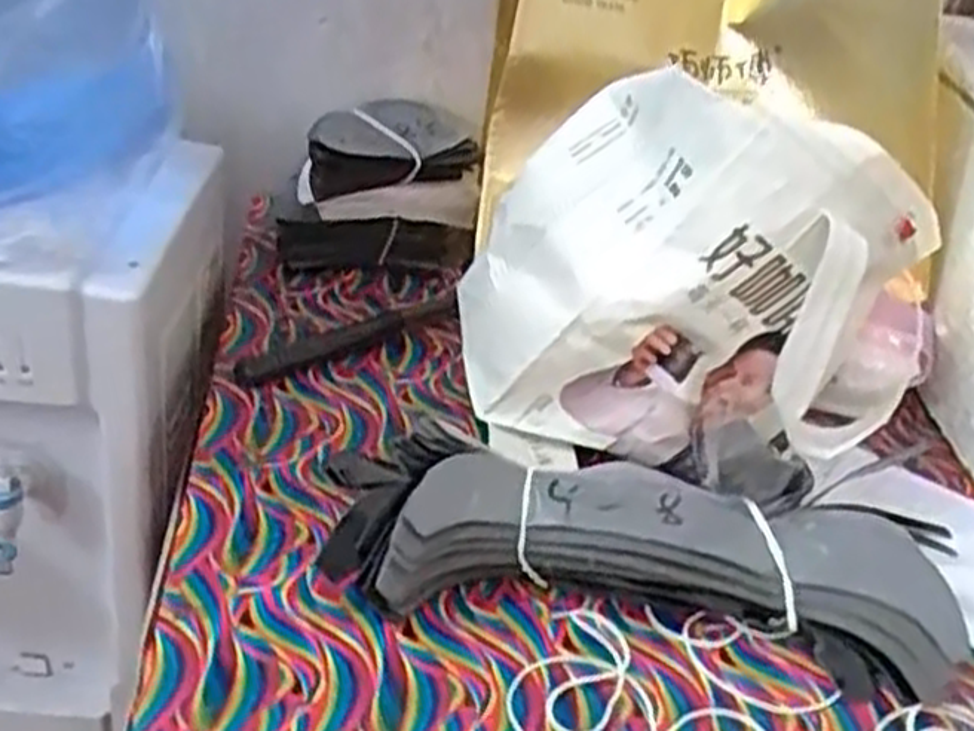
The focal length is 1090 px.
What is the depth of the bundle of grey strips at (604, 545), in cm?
55.8
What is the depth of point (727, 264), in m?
0.587
